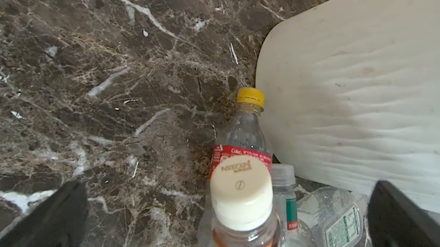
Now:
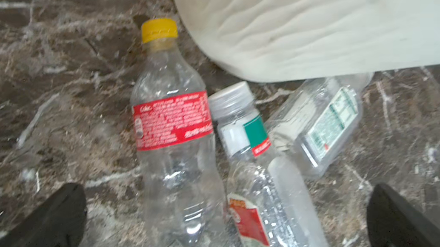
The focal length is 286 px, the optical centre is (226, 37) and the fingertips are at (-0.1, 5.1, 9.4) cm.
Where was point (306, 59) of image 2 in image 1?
[356, 170]
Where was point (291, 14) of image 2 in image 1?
[369, 135]
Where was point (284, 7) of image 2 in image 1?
[366, 128]
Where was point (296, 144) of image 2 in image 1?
[316, 235]
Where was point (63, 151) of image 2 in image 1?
[157, 154]
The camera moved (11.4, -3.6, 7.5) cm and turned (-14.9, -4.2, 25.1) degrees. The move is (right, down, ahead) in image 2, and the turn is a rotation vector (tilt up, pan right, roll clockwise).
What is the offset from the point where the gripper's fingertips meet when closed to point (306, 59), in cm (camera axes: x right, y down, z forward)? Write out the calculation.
Match in image 1: (356, 170)
Lens distortion: small
Without the rotation = (356, 170) rotated by (14.9, 4.2, -25.1) degrees = (402, 24)
Parallax in x = 402 - 306 = 96 px
Pixels from centre = 402 - 226 = 176 px
Depth = (focal length × move right - pixels from centre × move ahead) / parallax = (286 × 11.4 - 176 × 7.5) / 96 = (3260.4 - 1320) / 96 = 1940.4 / 96 = 20.2 cm
Right of the camera = (x - centre x) × depth / focal length = (306 - 226) × 20.2 / 286 = 5.7 cm
Down from the camera = (y - centre y) × depth / focal length = (59 - 37) × 20.2 / 286 = 1.6 cm
From the fingertips = (right, down, depth) - fingertips = (5.7, 1.6, 20.2) - (-0.1, 5.1, 9.4) = (5.8, -3.5, 10.8) cm
Between the fingers? no
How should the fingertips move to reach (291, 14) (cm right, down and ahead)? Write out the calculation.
Match in image 1: (369, 135)
Lens distortion: small
Without the rotation = (369, 135) rotated by (14.9, 4.2, -25.1) degrees = (405, -13)
Parallax in x = 405 - 291 = 114 px
Pixels from centre = 405 - 226 = 179 px
Depth = (focal length × move right - pixels from centre × move ahead) / parallax = (286 × 11.4 - 179 × 7.5) / 114 = (3260.4 - 1342.5) / 114 = 1917.9 / 114 = 16.8 cm
Right of the camera = (x - centre x) × depth / focal length = (291 - 226) × 16.8 / 286 = 3.8 cm
Down from the camera = (y - centre y) × depth / focal length = (14 - 37) × 16.8 / 286 = -1.4 cm
From the fingertips = (right, down, depth) - fingertips = (3.8, -1.4, 16.8) - (-0.1, 5.1, 9.4) = (3.9, -6.5, 7.4) cm
Between the fingers? no
